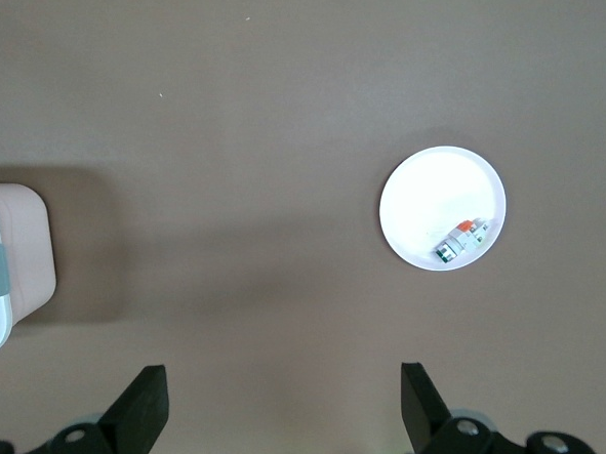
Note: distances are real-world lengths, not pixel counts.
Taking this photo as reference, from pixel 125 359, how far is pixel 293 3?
2.014 ft

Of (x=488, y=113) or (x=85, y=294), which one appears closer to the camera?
(x=488, y=113)

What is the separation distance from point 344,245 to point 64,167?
17.55 inches

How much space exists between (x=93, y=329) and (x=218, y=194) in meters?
0.312

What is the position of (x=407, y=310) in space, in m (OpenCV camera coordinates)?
(0.165, 0.131, 0.624)

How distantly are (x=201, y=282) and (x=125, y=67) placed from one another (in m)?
0.340

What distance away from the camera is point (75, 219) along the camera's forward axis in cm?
62.4

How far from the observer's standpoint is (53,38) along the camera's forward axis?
0.577 metres

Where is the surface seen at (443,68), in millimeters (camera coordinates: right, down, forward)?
(200, -226, 558)

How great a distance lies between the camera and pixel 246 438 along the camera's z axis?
2.227 ft

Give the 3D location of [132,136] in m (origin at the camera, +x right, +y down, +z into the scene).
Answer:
(-0.255, -0.135, 0.597)

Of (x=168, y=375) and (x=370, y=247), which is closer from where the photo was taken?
(x=370, y=247)

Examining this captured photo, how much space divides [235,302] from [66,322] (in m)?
0.285

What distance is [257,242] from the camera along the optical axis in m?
0.616

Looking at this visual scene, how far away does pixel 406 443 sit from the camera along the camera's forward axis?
666 mm

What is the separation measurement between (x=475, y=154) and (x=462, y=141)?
26 mm

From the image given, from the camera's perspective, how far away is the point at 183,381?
665 millimetres

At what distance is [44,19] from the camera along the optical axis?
1.881 ft

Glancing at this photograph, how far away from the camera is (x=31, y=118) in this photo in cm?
59.9

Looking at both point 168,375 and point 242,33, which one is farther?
point 168,375

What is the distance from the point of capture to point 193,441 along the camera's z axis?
685mm
